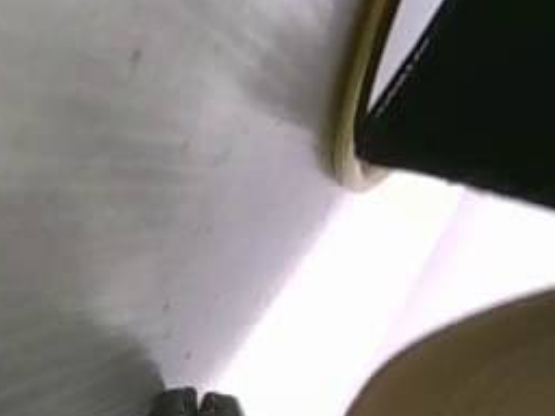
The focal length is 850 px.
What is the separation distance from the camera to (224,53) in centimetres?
9.7

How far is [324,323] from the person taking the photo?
28.7 cm

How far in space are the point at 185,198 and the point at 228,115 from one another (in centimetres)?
1.2

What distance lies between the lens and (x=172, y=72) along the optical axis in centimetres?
8.7

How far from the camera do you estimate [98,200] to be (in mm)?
85

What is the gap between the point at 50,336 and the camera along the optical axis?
9.0cm

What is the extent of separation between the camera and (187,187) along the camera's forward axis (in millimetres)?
107

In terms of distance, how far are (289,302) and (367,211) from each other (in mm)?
55

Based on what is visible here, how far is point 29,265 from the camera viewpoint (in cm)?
7.8

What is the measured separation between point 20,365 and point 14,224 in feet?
0.069

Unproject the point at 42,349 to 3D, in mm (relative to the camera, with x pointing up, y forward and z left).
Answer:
(-15, 89, 25)

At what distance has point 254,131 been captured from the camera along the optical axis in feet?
0.395

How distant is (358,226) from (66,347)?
16.6cm

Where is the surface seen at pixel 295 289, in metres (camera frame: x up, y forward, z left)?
(-0.020, 0.209, -0.004)

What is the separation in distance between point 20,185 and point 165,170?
0.093 feet

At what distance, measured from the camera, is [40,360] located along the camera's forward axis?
0.090 metres

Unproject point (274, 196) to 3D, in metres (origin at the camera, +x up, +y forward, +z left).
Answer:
(0.002, 0.149, 0.001)
